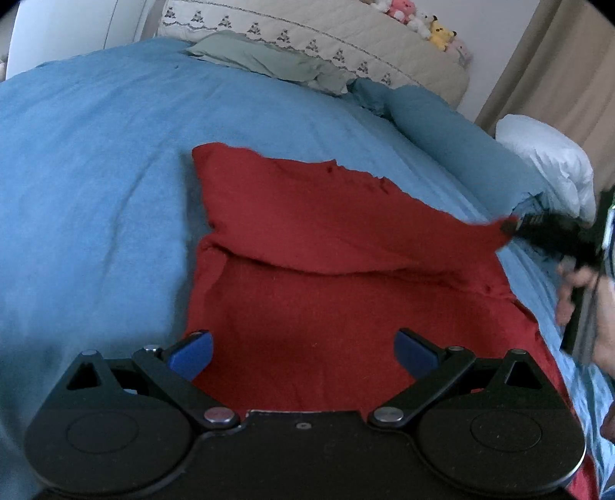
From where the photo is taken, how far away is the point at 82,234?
142 mm

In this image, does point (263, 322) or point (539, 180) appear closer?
point (263, 322)

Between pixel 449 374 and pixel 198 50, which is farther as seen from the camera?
pixel 198 50

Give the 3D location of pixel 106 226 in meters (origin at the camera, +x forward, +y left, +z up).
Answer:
(0.156, 0.132, 0.029)

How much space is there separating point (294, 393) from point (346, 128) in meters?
0.635

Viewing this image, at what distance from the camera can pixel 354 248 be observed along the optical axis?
0.792ft

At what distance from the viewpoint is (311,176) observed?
0.313 m

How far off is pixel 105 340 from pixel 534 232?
16.06 inches

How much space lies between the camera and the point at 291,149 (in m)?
0.368

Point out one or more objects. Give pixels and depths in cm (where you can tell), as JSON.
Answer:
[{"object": "folded blue blanket", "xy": [454, 130], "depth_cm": 73.5}, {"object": "pale green cloth", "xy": [265, 57], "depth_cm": 89.3}, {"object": "white pillow", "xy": [549, 162]}, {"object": "blue bedsheet", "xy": [96, 184], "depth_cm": 17.5}, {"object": "red cloth", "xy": [330, 246], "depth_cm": 23.1}, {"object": "curtain", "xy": [568, 69]}]

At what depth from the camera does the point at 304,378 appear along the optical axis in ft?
0.495

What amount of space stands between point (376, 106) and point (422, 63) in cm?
64.7

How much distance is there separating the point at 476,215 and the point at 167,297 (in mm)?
624

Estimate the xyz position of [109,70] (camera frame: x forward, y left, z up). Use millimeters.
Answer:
(392, 422, 427)

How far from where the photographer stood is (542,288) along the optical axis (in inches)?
17.85

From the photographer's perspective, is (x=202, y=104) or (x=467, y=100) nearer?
(x=202, y=104)

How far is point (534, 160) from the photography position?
590 millimetres

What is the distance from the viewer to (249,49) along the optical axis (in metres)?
0.875
